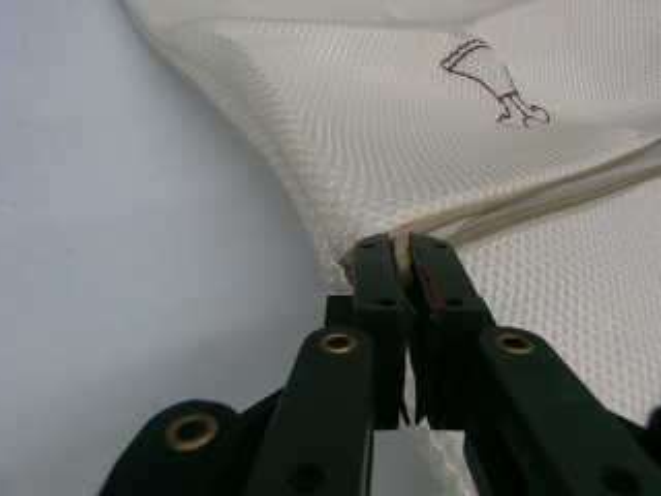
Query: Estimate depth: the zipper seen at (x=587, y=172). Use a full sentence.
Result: The scene depth at the zipper seen at (x=587, y=172) is 22.5 cm.
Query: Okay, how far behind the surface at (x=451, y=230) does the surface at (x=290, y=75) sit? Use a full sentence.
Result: The difference in camera distance, the surface at (x=290, y=75) minus the surface at (x=451, y=230), is 4.2 cm.
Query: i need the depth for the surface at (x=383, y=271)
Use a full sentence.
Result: Relative to the camera, the surface at (x=383, y=271) sits at a depth of 9.2 cm.
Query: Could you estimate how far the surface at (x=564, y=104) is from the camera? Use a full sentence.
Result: The surface at (x=564, y=104) sits 28.4 cm from the camera.
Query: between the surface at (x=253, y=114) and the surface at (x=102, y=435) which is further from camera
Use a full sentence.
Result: Of the surface at (x=253, y=114) and the surface at (x=102, y=435), the more distant from the viewpoint is the surface at (x=253, y=114).
